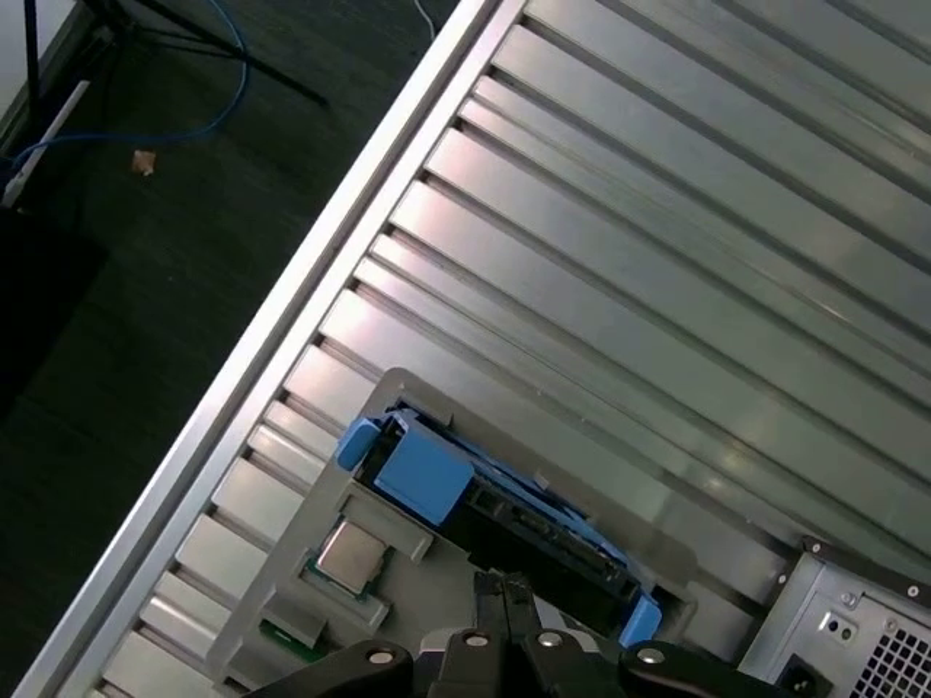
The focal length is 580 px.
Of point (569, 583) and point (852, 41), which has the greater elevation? Point (569, 583).
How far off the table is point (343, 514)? 18 mm.
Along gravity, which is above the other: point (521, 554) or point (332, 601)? Point (521, 554).
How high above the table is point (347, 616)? 18 mm.
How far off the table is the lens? 346 mm.
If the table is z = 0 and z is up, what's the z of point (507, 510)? 154 mm.
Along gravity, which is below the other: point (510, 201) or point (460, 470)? Point (510, 201).
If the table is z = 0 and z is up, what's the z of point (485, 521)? 154 mm.
